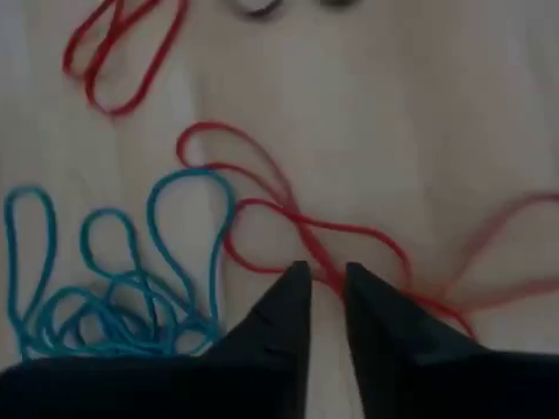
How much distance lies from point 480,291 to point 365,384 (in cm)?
7.7

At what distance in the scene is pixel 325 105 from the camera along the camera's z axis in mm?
151

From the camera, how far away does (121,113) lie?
0.587 ft

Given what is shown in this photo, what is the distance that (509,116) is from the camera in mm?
132

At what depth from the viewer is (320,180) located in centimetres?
15.1

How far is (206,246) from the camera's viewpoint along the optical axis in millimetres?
165

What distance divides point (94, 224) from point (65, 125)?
0.171 ft

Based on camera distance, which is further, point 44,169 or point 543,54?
point 44,169

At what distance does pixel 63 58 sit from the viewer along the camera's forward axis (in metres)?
0.189

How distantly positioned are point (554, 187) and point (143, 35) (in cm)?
18.1

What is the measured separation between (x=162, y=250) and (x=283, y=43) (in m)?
0.103

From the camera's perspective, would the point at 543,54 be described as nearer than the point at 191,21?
Yes

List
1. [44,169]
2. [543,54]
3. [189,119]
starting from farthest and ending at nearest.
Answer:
[44,169]
[189,119]
[543,54]

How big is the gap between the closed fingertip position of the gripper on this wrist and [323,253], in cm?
4.2

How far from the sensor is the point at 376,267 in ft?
0.473

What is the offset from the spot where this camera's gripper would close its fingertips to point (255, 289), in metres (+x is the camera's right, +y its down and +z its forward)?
(-0.023, 0.014, 0.049)

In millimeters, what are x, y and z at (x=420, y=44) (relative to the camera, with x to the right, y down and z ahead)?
(53, -62, 141)

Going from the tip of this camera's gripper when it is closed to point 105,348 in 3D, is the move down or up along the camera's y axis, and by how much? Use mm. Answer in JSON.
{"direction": "down", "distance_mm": 44}

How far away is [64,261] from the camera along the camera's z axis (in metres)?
0.186

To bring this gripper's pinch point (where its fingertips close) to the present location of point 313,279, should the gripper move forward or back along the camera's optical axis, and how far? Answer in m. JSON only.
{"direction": "forward", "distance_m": 0.042}

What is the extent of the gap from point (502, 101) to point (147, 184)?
0.149 metres

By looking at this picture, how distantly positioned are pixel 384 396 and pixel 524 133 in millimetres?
110

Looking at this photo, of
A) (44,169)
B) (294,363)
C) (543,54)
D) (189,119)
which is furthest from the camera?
(44,169)

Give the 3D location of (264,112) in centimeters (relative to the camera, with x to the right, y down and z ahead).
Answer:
(-0.6, -4.1, 15.8)

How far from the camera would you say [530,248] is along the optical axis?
0.424 ft

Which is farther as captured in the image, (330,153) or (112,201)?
(112,201)

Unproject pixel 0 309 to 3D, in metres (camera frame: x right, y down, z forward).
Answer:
(-0.146, 0.052, 0.198)
